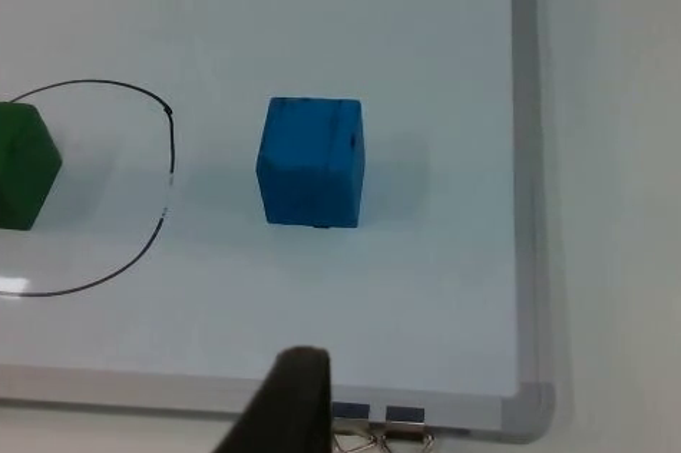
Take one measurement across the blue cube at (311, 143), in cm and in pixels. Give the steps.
Physical span ≈ 6.8 cm
Endpoints: (311, 98), (311, 225)
Apparent span = 225 − 98 = 127 px
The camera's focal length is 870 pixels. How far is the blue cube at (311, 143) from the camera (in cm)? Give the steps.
Distance from the camera = focal length × physical span ÷ apparent span = 870 × 6.8 ÷ 127 = 46.6 cm
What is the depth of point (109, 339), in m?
0.433
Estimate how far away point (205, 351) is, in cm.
42.6
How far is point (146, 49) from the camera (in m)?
0.569
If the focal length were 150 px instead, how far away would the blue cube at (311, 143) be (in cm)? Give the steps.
Distance from the camera = focal length × physical span ÷ apparent span = 150 × 6.8 ÷ 127 = 8.0 cm
